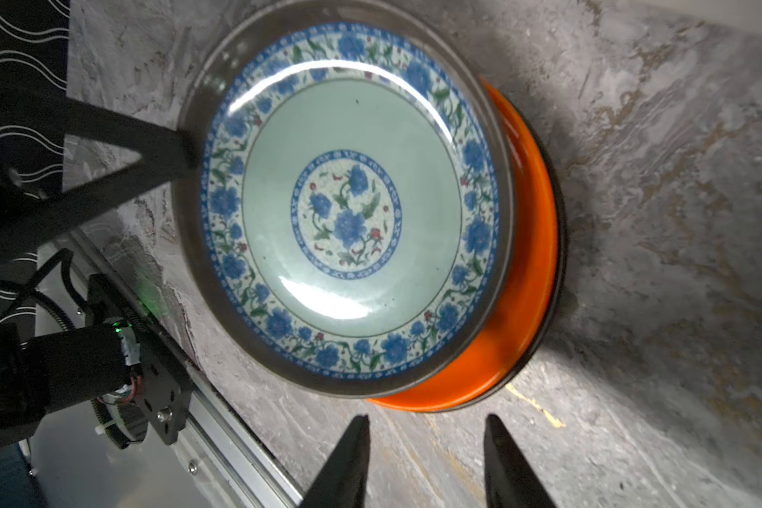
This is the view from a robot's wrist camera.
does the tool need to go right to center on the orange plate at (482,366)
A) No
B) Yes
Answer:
B
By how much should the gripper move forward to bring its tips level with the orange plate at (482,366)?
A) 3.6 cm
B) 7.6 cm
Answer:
A
